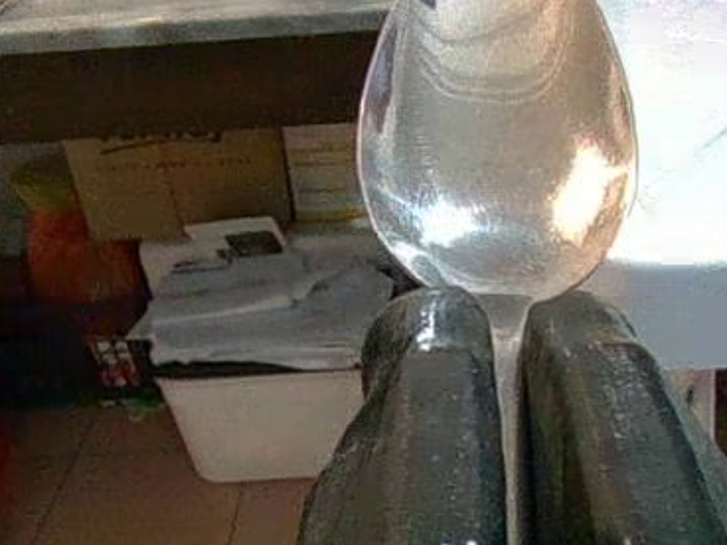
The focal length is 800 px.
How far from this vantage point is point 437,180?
0.387 feet

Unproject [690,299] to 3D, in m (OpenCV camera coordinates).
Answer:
(0.097, 0.008, 0.230)

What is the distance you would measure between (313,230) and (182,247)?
0.636 feet

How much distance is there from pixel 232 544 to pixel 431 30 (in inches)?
41.61

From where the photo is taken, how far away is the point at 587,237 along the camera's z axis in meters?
0.110

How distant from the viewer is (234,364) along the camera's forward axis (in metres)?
1.051

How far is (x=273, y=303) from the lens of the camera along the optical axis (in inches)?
43.17

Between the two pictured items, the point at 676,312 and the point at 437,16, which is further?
the point at 676,312

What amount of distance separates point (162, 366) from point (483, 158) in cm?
99.4

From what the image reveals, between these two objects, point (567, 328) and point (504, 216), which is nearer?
point (567, 328)

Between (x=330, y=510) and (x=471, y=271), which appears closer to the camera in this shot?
(x=330, y=510)

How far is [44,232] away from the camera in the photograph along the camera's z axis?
1294 millimetres

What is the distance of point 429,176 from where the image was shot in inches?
4.67

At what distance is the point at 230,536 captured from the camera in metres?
1.099

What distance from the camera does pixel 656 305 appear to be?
232mm

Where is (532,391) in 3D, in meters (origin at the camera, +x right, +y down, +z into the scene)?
(0.017, 0.012, 0.079)

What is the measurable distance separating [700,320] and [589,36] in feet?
0.458

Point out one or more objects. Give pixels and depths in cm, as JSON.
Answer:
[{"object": "shiny metal spoon", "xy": [498, 99], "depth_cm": 11.7}]
